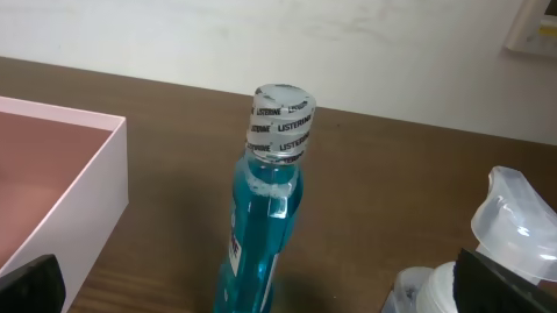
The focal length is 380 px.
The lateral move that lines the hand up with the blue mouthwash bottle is 0.010 m right.
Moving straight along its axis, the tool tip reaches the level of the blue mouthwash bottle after 0.084 m.
